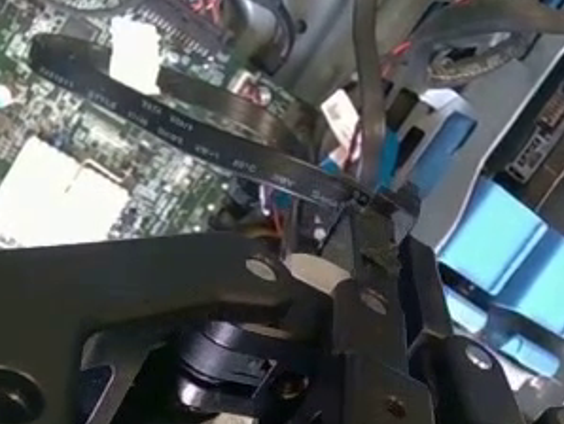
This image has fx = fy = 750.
i need the depth for point (x=460, y=262)
Use a full sentence. Point (x=460, y=262) appears at a camera distance of 207 mm.
Find which of point (x=193, y=311) and point (x=282, y=69) lies farther from the camera. Use a full sentence. Comparing point (x=282, y=69) and point (x=193, y=311), the more distant object is point (x=282, y=69).
How far is point (x=330, y=63) from me, looking through this camera? Use a full sentence. The camera is separated from point (x=330, y=63) by 335 mm.
